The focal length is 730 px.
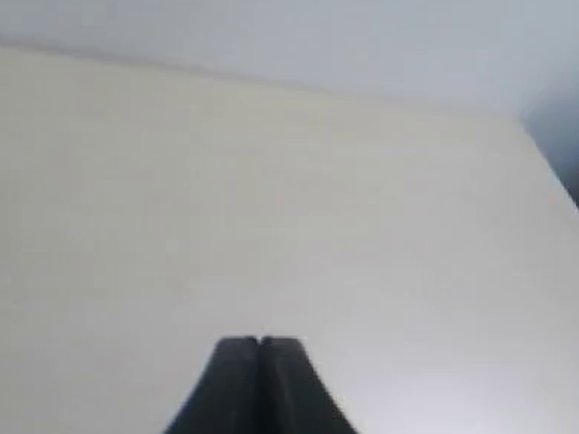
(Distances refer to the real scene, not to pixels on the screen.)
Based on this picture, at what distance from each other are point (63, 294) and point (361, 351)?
0.22m

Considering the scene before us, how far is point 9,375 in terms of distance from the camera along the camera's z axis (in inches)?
12.82

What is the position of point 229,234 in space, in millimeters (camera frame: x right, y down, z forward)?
(-39, 12, 471)

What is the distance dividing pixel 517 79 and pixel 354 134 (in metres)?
0.27

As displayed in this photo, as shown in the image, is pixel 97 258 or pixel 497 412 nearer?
pixel 97 258

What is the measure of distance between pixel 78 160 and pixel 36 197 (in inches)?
1.65

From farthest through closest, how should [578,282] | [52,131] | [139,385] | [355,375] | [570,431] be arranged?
[578,282]
[570,431]
[355,375]
[52,131]
[139,385]

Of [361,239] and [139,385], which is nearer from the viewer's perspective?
[139,385]

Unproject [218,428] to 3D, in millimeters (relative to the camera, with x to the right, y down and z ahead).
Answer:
(-8, 25, 87)

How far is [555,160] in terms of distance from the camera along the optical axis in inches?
46.45

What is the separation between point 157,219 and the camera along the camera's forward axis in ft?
1.43

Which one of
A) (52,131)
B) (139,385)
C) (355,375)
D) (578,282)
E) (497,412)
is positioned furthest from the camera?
(578,282)

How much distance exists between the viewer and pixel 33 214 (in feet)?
1.24

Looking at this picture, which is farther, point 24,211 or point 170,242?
point 170,242

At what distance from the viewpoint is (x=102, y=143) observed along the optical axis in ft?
1.44

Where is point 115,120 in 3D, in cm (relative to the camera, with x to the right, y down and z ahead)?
(-10.9, -6.1, 45.6)

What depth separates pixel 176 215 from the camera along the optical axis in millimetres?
448

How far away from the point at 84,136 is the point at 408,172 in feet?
1.13

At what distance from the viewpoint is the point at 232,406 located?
0.09m

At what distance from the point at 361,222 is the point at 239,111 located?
0.433 feet

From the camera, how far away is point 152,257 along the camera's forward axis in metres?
0.42

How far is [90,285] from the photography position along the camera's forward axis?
1.243 ft

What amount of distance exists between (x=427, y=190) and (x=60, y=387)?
0.44 meters
